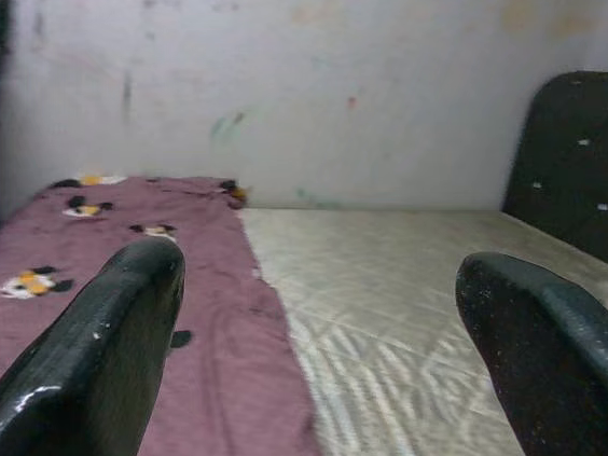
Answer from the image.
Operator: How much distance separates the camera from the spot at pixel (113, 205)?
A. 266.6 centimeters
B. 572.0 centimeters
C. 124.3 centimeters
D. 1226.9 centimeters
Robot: C
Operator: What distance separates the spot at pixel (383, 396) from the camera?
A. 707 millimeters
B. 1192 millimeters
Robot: A
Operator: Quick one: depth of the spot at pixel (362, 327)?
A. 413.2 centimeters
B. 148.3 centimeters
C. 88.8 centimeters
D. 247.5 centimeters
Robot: C
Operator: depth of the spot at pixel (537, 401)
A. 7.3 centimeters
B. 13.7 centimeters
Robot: A
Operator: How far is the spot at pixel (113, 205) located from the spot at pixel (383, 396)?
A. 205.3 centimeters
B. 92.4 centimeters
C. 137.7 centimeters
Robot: B
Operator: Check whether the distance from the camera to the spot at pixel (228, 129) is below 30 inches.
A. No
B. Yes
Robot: A
